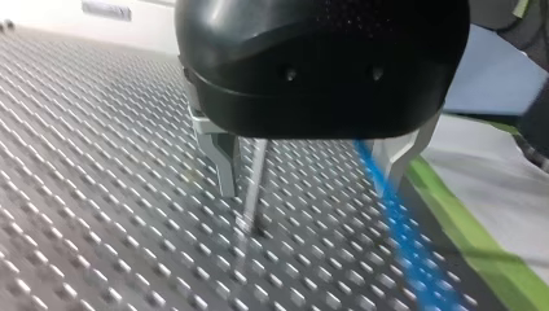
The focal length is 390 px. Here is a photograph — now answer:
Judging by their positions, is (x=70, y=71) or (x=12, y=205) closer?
(x=12, y=205)

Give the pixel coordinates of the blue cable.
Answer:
[391, 214]

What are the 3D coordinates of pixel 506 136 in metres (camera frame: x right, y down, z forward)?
(0.399, -0.055, 0.692)

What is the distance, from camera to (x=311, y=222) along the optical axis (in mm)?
280

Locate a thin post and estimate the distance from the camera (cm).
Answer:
[254, 188], 24.6 cm

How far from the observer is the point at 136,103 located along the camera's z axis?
42.1 centimetres

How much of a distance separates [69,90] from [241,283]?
1.033 feet

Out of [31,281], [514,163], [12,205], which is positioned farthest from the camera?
[514,163]

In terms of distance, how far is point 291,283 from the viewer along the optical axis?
21.9 cm

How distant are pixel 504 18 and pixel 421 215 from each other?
0.98m

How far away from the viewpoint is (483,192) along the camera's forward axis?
0.41m

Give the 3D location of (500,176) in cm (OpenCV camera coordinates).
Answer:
(27.3, 1.1, 48.6)

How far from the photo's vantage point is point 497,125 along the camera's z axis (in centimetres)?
73.8

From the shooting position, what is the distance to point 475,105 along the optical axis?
762mm

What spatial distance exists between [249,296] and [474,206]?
10.25 inches

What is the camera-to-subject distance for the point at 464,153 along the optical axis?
0.53 meters

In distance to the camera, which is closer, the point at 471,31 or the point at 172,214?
the point at 172,214

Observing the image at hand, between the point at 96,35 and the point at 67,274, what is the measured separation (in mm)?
1019

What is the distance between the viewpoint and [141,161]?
30.7cm
